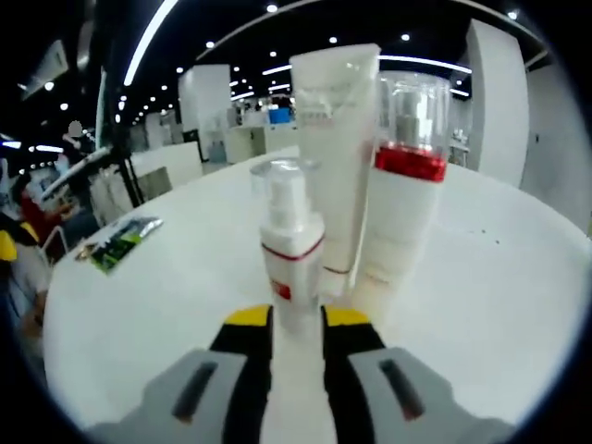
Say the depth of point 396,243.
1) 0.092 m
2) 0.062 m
1
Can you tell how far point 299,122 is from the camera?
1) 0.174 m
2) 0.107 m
2
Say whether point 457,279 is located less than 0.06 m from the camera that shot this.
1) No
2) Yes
1
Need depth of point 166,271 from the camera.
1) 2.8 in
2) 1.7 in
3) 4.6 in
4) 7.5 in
4
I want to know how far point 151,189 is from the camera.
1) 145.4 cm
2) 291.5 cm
1
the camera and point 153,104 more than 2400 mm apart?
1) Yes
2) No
1
